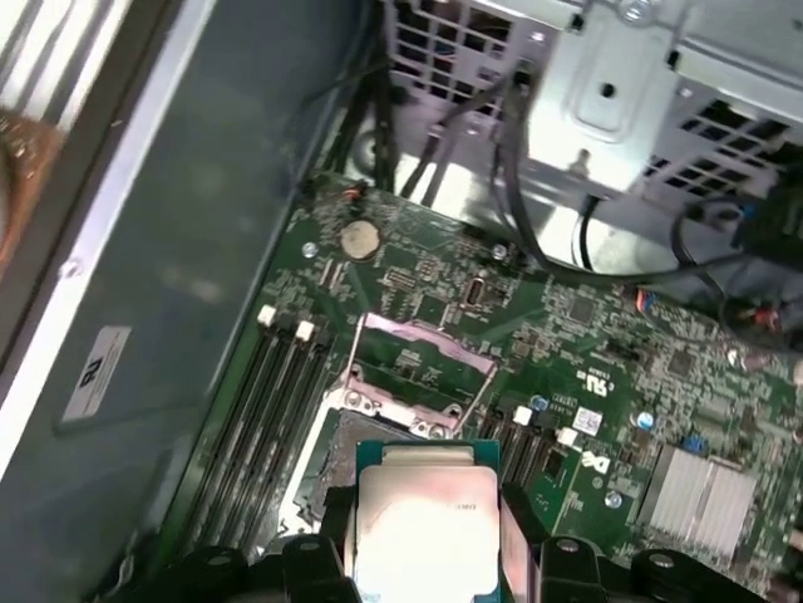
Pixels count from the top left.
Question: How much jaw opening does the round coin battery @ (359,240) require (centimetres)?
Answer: 2.2 cm

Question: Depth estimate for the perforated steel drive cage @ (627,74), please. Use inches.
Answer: 7.4 in

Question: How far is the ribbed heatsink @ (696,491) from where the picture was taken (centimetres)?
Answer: 24.4 cm

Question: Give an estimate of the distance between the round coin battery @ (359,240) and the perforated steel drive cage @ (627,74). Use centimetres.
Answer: 14.1 cm

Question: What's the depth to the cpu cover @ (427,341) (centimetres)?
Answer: 26.1 cm

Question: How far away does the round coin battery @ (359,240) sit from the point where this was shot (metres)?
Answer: 0.260 m

